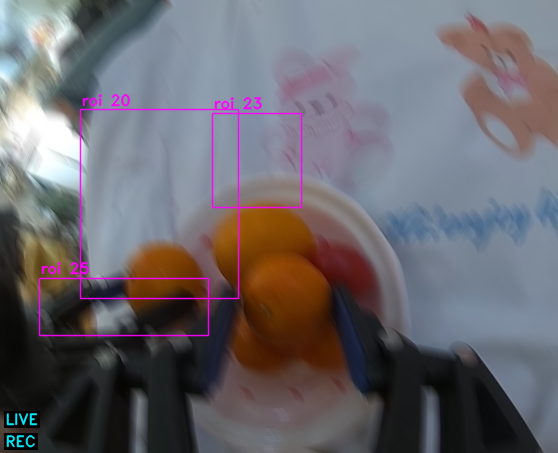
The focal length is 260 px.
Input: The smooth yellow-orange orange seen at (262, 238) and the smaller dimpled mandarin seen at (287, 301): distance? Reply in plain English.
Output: 44 mm
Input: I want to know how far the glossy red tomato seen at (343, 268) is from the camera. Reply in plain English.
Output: Roughly 136 mm from the viewpoint.
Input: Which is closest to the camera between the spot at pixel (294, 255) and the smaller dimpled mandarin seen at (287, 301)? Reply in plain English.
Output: It's the smaller dimpled mandarin seen at (287, 301).
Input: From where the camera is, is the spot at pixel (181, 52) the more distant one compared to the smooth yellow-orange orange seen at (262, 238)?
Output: Yes
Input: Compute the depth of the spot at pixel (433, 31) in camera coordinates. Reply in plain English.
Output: That's 145 mm.
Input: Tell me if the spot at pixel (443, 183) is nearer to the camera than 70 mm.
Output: No
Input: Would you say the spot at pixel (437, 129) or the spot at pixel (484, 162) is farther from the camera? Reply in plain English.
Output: That's the spot at pixel (437, 129).
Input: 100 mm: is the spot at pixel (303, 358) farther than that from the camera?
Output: Yes
